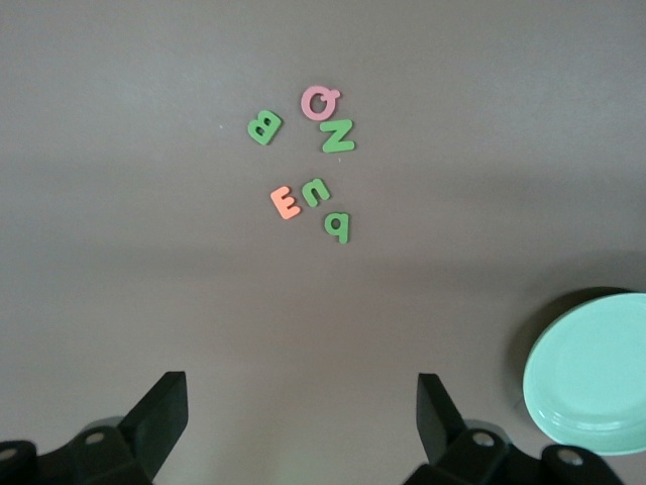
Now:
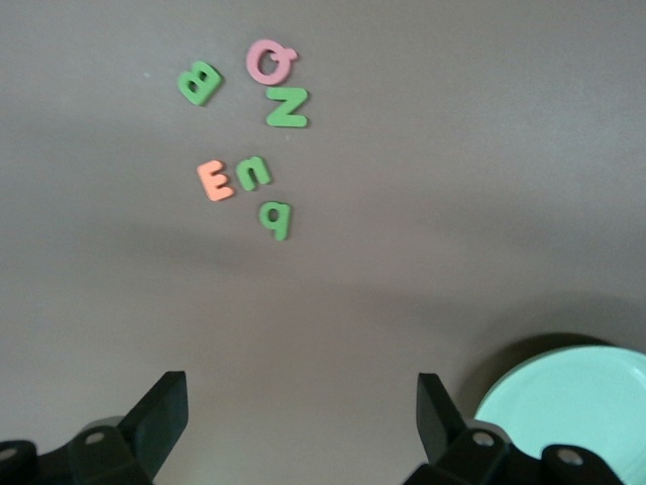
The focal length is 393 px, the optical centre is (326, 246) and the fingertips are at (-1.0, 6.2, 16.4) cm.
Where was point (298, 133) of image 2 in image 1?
[348, 155]
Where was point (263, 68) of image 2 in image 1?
[315, 108]
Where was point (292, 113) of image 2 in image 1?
[342, 140]
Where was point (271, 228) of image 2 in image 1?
[335, 234]
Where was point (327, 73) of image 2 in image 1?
[366, 104]
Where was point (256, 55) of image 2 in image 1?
[308, 98]
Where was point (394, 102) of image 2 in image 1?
[423, 119]
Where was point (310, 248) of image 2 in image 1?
[368, 246]
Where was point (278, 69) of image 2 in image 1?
[326, 107]
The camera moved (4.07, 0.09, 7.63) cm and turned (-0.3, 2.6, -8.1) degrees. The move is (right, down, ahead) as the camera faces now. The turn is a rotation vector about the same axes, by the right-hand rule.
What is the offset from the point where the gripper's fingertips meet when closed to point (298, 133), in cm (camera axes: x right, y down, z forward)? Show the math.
Same point in image 1: (348, 155)
Lens distortion: small
Without the rotation = (348, 155) rotated by (0.3, -2.6, 8.1) degrees = (343, 156)
Disparity in x = 343 - 298 = 45 px
Pixels from centre = 343 - 326 = 17 px
Depth = (focal length * move right - pixels from centre * move ahead) / disparity = (393 * 4.07 - 17 * 7.63) / 45 = (1599.51 - 129.71) / 45 = 1469.8 / 45 = 32.7 cm
Right of the camera = (x - centre x) * depth / focal length = (298 - 326) * 32.7 / 393 = -2.3 cm
Down from the camera = (y - centre y) * depth / focal length = (133 - 246) * 32.7 / 393 = -9.4 cm
From the fingertips = (right, down, depth) - fingertips = (-2.3, -9.4, 32.7) - (-1.0, 6.2, 16.4) = (-1.3, -15.6, 16.3) cm
Would closing now pinch that exact spot? no
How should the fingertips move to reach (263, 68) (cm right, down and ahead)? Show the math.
Same point in image 1: (315, 108)
Lens distortion: small
Without the rotation = (315, 108) rotated by (0.3, -2.6, 8.1) degrees = (317, 104)
Disparity in x = 317 - 263 = 54 px
Pixels from centre = 317 - 326 = -9 px
Depth = (focal length * move right - pixels from centre * move ahead) / disparity = (393 * 4.07 - (-9) * 7.63) / 54 = (1599.51 - (-68.67)) / 54 = 1668.18 / 54 = 30.9 cm
Right of the camera = (x - centre x) * depth / focal length = (263 - 326) * 30.9 / 393 = -5.0 cm
Down from the camera = (y - centre y) * depth / focal length = (68 - 246) * 30.9 / 393 = -14.0 cm
From the fingertips = (right, down, depth) - fingertips = (-5.0, -14.0, 30.9) - (-1.0, 6.2, 16.4) = (-4.0, -20.2, 14.5) cm
Would closing now pinch that exact spot? no
